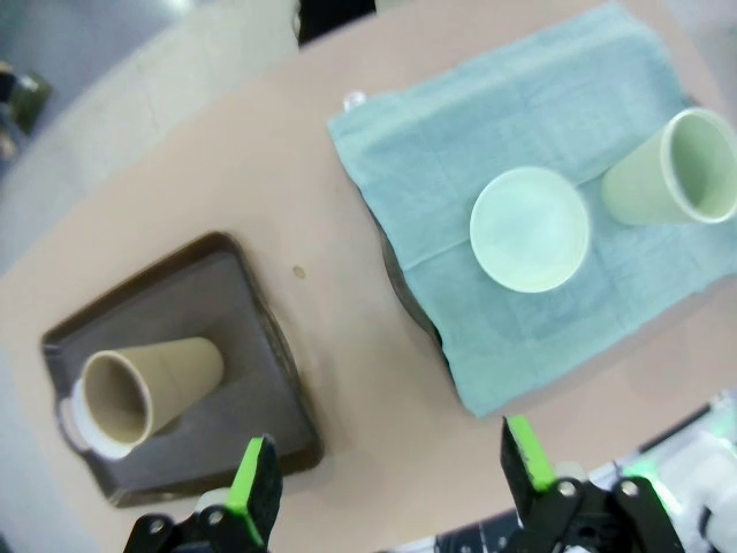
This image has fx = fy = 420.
### Point (335, 53) closer than 84 cm to the lens? Return a boolean.
true

### Which is farther out, point (329, 78) or point (129, 83)?
point (129, 83)

### please estimate depth for point (286, 131)
(in centimeters)
43.0 cm

